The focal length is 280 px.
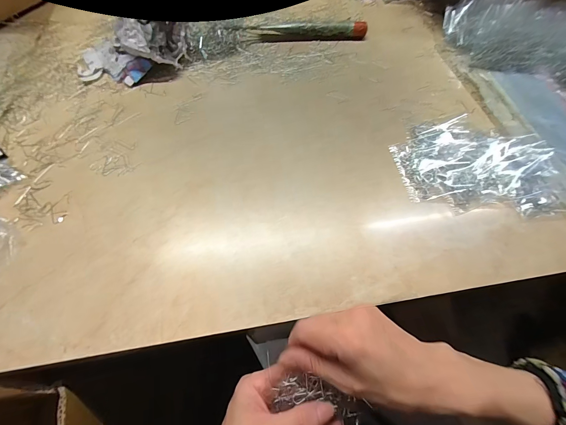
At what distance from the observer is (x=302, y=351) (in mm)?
235

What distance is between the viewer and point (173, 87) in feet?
1.544

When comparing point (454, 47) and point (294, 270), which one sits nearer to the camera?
point (294, 270)

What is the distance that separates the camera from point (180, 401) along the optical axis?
0.460m

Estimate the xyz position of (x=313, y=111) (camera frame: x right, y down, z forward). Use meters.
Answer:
(0.048, -0.159, 0.442)

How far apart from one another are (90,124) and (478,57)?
2.184 ft

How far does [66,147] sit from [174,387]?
409 millimetres

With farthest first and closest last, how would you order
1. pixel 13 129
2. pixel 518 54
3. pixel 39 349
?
pixel 518 54 > pixel 13 129 > pixel 39 349

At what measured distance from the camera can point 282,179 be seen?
0.380 meters

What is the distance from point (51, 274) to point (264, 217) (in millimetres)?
247

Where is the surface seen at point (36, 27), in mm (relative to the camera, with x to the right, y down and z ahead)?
(-474, -357, 542)

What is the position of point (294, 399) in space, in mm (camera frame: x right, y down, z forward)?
(10, 162, 242)

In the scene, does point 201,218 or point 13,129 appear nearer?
point 201,218

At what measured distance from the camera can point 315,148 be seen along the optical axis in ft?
1.324

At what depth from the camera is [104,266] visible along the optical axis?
12.47 inches

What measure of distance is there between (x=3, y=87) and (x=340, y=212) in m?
0.578

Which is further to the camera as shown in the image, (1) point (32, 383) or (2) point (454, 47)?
(2) point (454, 47)

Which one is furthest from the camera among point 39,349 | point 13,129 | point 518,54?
point 518,54

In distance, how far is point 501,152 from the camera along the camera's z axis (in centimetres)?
39.5

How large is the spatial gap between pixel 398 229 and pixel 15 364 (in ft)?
1.411

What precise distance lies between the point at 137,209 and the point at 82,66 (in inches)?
12.81

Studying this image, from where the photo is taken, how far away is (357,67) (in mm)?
510

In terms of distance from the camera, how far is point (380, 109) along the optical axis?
454 mm
